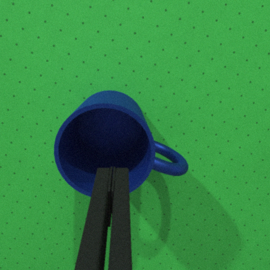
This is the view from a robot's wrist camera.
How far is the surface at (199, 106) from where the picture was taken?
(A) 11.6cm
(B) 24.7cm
(B) 24.7cm

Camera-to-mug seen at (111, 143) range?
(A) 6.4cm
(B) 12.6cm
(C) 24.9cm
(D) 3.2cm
(C) 24.9cm

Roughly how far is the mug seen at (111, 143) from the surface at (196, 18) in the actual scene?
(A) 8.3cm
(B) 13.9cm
(B) 13.9cm

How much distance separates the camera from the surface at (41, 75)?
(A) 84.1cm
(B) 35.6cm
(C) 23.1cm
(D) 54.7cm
(C) 23.1cm

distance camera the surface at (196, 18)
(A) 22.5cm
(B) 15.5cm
(A) 22.5cm

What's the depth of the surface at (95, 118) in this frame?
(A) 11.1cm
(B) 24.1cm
(B) 24.1cm

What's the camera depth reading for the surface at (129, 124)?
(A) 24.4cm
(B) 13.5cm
(A) 24.4cm

